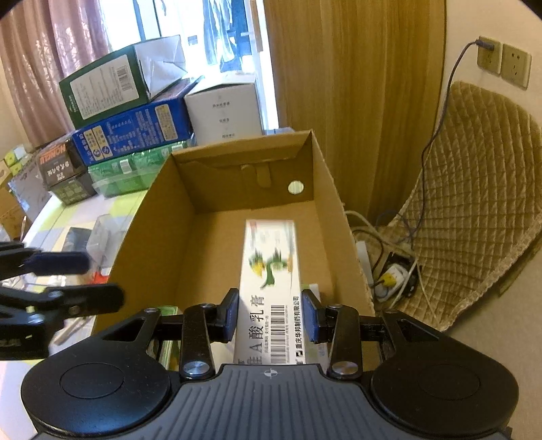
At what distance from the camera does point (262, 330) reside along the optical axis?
4.80 inches

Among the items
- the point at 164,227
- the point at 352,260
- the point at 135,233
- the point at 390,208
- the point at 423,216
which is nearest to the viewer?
the point at 352,260

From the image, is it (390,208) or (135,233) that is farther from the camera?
(390,208)

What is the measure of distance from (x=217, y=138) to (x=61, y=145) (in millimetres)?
387

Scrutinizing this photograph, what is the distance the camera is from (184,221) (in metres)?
0.368

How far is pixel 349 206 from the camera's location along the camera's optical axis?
83.1cm

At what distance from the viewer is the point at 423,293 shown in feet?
1.921

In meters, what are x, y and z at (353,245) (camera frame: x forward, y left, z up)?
(0.178, -0.060, -0.008)

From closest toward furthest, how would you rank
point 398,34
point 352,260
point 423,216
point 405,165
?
point 352,260 < point 398,34 < point 423,216 < point 405,165

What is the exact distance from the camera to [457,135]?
0.456 metres

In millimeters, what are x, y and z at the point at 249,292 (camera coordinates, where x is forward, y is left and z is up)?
(136, 12, -32)

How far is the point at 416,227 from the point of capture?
0.685m

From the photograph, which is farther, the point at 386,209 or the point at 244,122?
the point at 386,209

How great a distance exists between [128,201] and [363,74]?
24.97 inches

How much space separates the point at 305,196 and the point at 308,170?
0.051 meters

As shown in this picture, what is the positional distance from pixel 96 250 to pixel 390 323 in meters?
0.415

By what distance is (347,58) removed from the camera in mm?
482

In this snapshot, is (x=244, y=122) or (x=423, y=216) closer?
(x=244, y=122)

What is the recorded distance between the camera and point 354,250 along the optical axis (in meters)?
0.176

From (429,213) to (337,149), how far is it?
321 mm

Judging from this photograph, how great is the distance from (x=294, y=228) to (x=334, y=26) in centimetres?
55.4

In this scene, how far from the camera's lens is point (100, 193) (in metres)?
0.494

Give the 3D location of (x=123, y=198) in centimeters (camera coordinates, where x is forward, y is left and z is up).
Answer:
(49.7, 33.0, 8.0)
